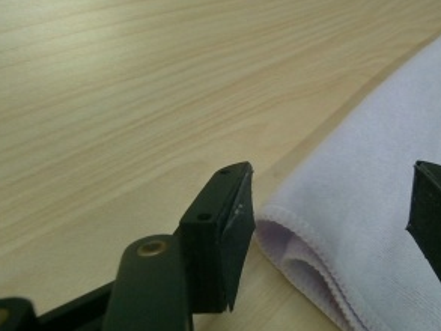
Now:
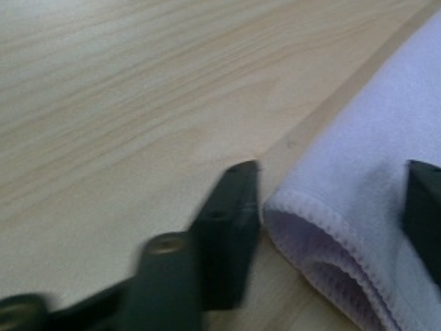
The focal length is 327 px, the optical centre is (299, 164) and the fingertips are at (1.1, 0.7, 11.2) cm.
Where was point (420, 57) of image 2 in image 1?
[379, 106]
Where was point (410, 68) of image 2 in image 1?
[370, 114]
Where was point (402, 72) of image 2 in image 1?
[364, 118]
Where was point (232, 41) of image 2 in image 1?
[232, 93]
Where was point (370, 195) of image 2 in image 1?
[334, 210]
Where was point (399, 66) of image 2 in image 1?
[362, 113]
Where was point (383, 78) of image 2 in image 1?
[348, 122]
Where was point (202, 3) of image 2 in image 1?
[208, 63]
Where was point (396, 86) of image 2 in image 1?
[358, 128]
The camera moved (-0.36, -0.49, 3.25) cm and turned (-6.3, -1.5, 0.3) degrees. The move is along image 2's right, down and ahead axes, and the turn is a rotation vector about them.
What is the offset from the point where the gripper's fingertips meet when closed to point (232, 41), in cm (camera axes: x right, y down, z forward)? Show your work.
Match in image 1: (232, 93)
Lens distortion: small
Without the rotation = (232, 93) rotated by (6.3, 1.5, -0.3) degrees = (239, 55)
Parallax in y = 55 - 41 = 14 px
Pixels from centre = 55 - 164 = -109 px
Depth = (focal length * move down - pixels from centre * move ahead) / parallax = (327 * (-0.49) - (-109) * 3.25) / 14 = (-160.23 - (-354.25)) / 14 = 194.02 / 14 = 13.9 cm
Right of the camera = (x - centre x) * depth / focal length = (232 - 299) * 13.9 / 327 = -2.8 cm
Down from the camera = (y - centre y) * depth / focal length = (41 - 164) * 13.9 / 327 = -5.2 cm
Offset = (right, down, depth) - fingertips = (-2.8, -5.2, 13.9) - (1.1, 0.7, 11.2) = (-3.9, -5.9, 2.7) cm
Between the fingers? no
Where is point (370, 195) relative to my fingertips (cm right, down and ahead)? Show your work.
Match in image 1: (334, 210)
Lens distortion: small
Without the rotation = (334, 210) rotated by (6.3, 1.5, -0.3) degrees = (342, 174)
Parallax in x = 342 - 370 = -28 px
Pixels from centre = 342 - 299 = 43 px
Depth = (focal length * move right - pixels from centre * move ahead) / parallax = (327 * (-0.36) - 43 * 3.25) / (-28) = (-117.72 - 139.75) / (-28) = -257.47 / (-28) = 9.2 cm
Right of the camera = (x - centre x) * depth / focal length = (370 - 299) * 9.2 / 327 = 2.0 cm
Down from the camera = (y - centre y) * depth / focal length = (195 - 164) * 9.2 / 327 = 0.9 cm
Offset = (right, down, depth) - fingertips = (2.0, 0.9, 9.2) - (1.1, 0.7, 11.2) = (0.9, 0.2, -2.0) cm
Between the fingers? yes
